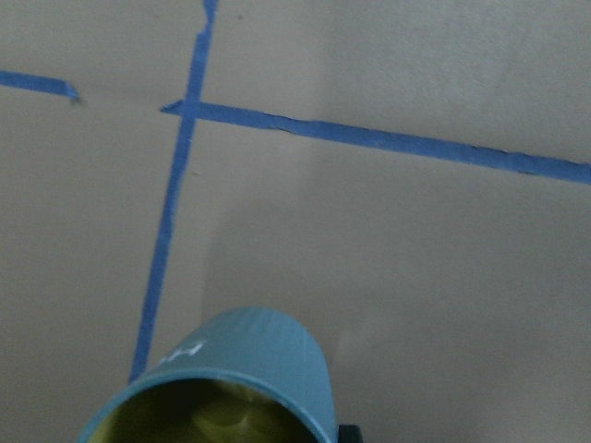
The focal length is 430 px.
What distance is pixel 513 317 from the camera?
0.222m

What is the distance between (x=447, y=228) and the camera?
0.229 meters

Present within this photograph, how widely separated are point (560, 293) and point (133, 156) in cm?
25.3

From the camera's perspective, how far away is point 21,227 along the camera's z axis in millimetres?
281

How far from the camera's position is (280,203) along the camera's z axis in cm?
24.7

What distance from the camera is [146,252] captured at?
0.863ft

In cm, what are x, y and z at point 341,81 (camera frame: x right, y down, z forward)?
(2.5, -7.9, 24.2)

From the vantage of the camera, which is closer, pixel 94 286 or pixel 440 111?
pixel 440 111

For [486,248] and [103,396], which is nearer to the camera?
[486,248]

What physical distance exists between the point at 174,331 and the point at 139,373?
3.4 centimetres

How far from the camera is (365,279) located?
0.777ft

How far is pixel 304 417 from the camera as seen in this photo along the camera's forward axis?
138 mm

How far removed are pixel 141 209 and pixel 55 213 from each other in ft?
0.201

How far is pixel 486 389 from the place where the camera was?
8.80 inches

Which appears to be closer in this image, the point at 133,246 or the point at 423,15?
the point at 423,15

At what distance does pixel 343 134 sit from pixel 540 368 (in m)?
0.161

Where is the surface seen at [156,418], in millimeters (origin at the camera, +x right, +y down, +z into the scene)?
(-56, 80, 172)

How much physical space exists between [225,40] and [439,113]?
0.132 meters

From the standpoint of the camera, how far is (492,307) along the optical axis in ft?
0.735

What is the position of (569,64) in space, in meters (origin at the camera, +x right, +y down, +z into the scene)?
(0.141, -0.081, 0.220)

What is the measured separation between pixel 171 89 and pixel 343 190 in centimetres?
12.3
